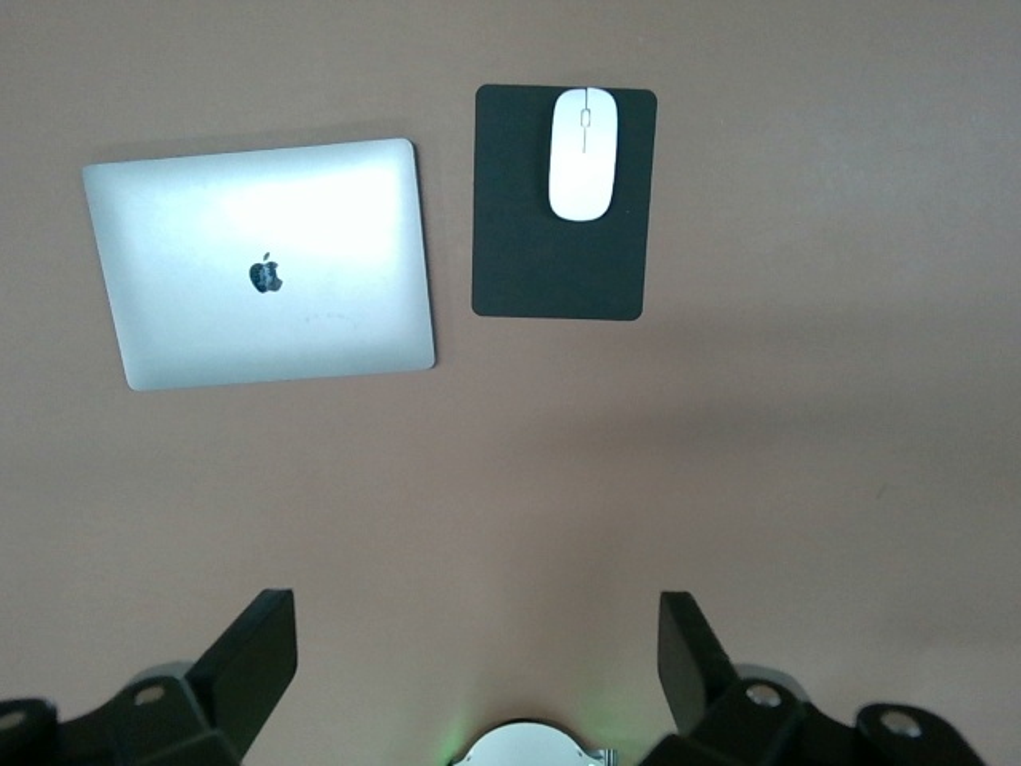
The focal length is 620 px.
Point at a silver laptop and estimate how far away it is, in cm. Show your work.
Position in the image: (272, 264)
Opposite edges: (105, 280), (423, 253)
Apparent span = sqrt((423 - 105)^2 + (280 - 253)^2) = 319 px
Actual span ≈ 30.8 cm
Depth = focal length * actual span / apparent span = 620 * 30.8 / 319 = 59.9 cm
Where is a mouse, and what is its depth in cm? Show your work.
Position in the image: (583, 139)
Opposite edges: (583, 88), (583, 221)
Apparent span = 221 - 88 = 133 px
Actual span ≈ 11.3 cm
Depth = focal length * actual span / apparent span = 620 * 11.3 / 133 = 52.7 cm
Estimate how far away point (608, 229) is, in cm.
58.4
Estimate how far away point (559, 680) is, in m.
0.691
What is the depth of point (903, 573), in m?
0.664
